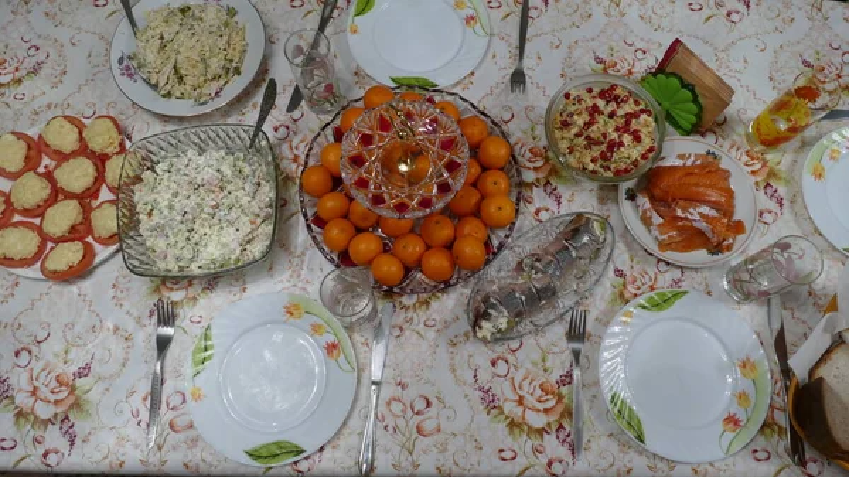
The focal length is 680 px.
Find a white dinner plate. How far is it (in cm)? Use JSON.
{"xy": [684, 375], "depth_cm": 92.3}
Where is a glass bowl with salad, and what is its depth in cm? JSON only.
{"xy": [197, 203], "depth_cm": 98.2}
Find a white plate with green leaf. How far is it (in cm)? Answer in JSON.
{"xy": [270, 380], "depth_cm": 93.9}
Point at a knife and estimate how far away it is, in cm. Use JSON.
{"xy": [784, 368], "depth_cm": 92.3}
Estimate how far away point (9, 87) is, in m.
1.14
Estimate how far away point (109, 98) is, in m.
1.12
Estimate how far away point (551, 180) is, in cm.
104.4
